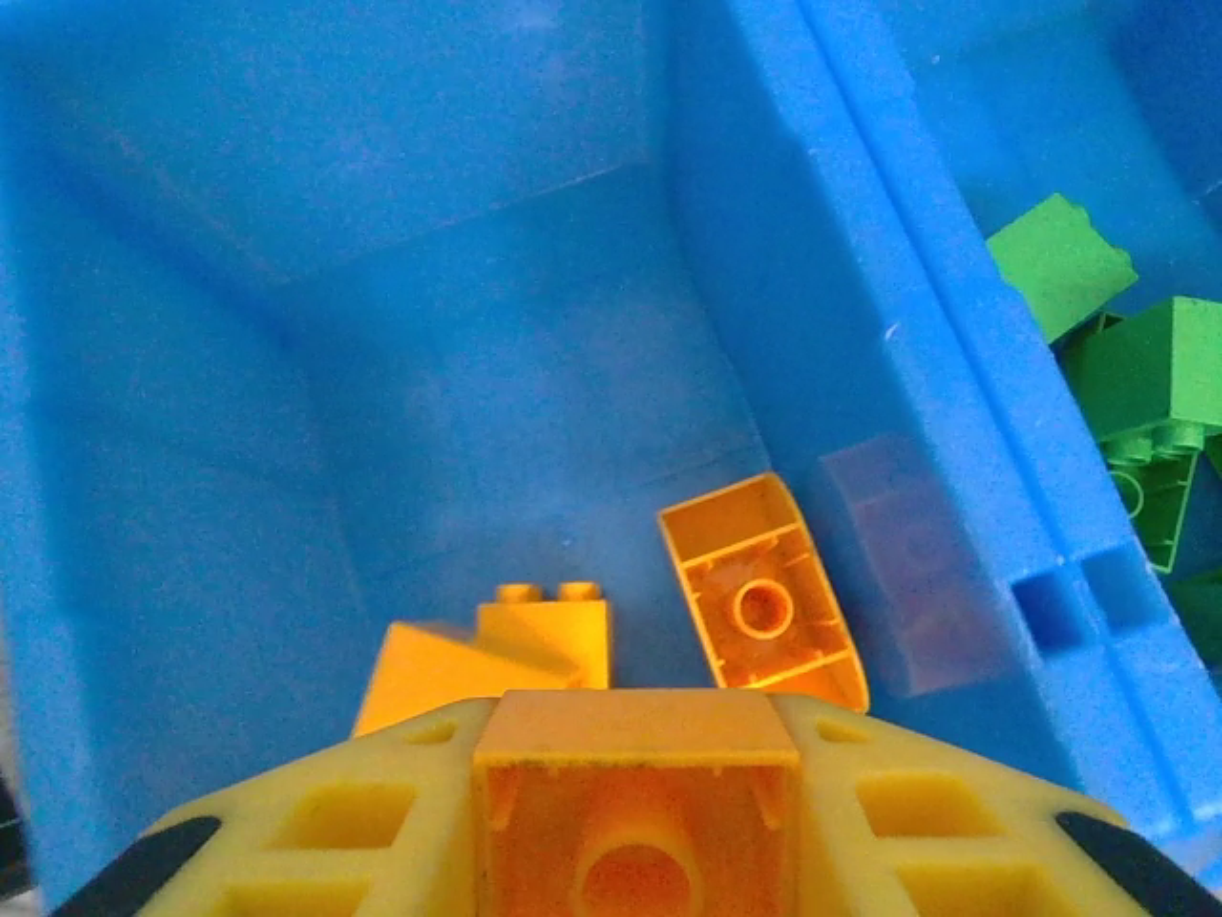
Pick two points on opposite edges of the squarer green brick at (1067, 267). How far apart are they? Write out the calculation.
Real size ≈ 3.1 cm
Endpoints: (1029, 212), (1096, 310)
Size in the image = √((1096 - 1029)² + (310 - 212)²) = 119 px
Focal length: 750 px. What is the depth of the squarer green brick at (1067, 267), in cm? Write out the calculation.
Distance from the camera = focal length × real size / size in the image = 750 × 3.1 / 119 = 19.5 cm
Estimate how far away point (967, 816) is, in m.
0.066
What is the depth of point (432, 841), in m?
0.060
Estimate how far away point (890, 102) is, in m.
0.121
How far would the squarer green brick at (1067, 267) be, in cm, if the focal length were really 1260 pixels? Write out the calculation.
Distance from the camera = focal length × real size / size in the image = 1260 × 3.1 / 119 = 32.8 cm
